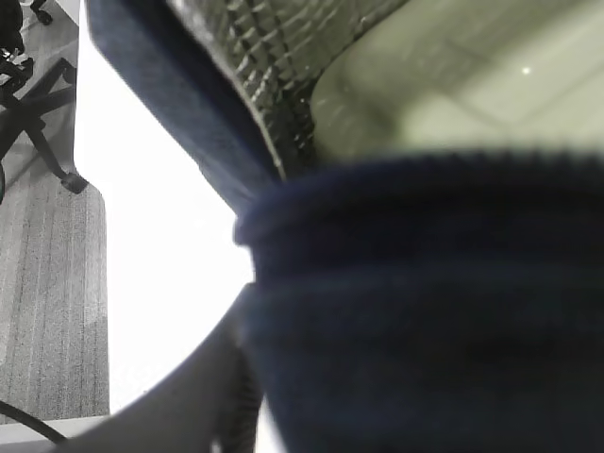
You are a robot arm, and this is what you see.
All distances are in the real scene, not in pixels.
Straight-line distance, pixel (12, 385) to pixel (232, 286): 134.6 centimetres.
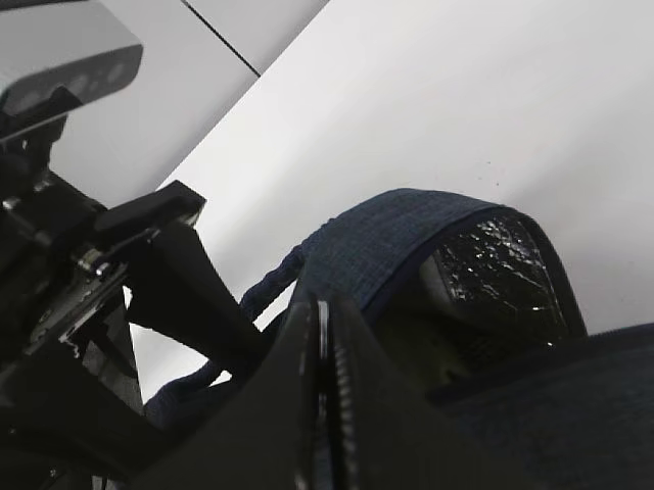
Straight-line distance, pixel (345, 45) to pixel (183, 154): 29.8 centimetres.
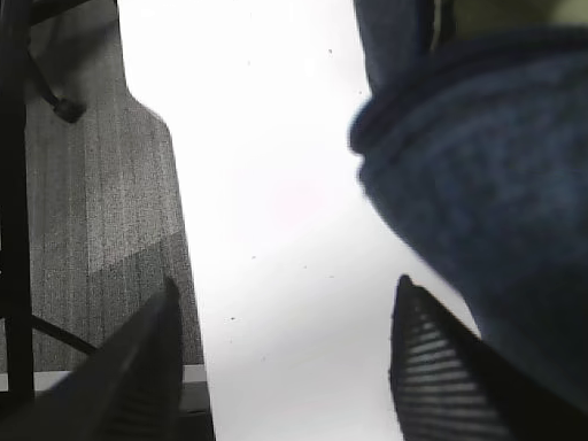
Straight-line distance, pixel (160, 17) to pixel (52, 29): 179.0 centimetres.
